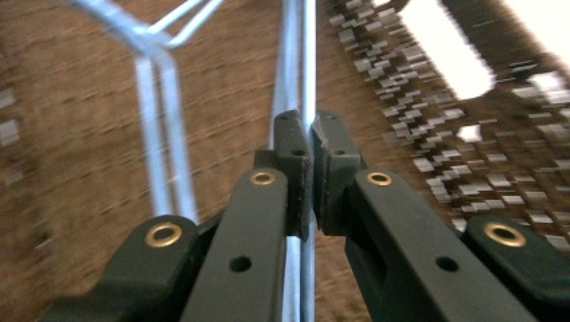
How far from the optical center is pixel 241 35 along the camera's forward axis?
236 mm

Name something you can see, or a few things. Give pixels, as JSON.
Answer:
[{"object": "thin light blue hanger wire", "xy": [305, 81]}]

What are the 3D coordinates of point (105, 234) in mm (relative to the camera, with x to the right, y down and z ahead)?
(-102, 42, 165)

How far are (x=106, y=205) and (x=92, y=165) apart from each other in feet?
0.09

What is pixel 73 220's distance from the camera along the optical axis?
0.535 feet

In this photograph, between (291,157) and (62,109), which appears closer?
(291,157)

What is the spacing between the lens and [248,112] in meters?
0.21

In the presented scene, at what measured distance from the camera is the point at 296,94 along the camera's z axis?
0.734ft

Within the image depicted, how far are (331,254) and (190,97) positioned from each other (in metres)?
0.14

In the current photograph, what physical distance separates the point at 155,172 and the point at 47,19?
0.443 ft

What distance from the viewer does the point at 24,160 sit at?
16.7 cm

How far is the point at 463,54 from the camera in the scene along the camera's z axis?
0.18 m

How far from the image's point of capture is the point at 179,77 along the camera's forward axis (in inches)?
8.25

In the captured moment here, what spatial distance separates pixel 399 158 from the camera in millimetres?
232

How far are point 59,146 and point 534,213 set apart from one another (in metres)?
0.28

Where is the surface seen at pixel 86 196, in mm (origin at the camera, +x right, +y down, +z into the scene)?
(-116, 21, 169)

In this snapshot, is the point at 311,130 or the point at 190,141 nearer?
the point at 311,130

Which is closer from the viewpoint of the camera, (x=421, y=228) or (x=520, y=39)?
(x=421, y=228)
